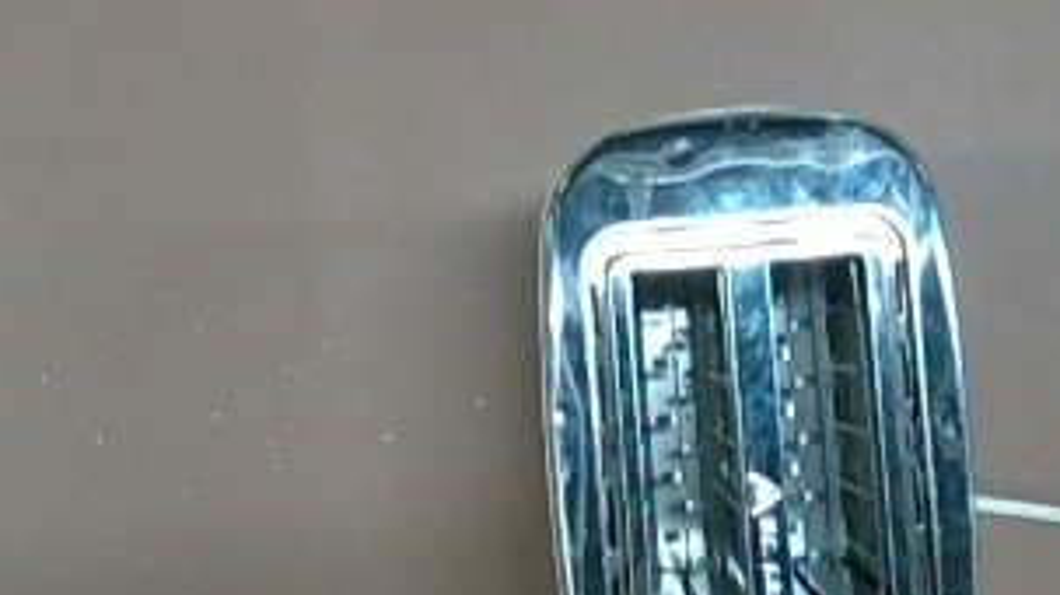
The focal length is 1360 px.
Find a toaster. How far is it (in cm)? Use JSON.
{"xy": [760, 449], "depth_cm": 49.2}
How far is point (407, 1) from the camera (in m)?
0.688
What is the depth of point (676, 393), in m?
0.620
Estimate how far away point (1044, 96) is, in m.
0.688
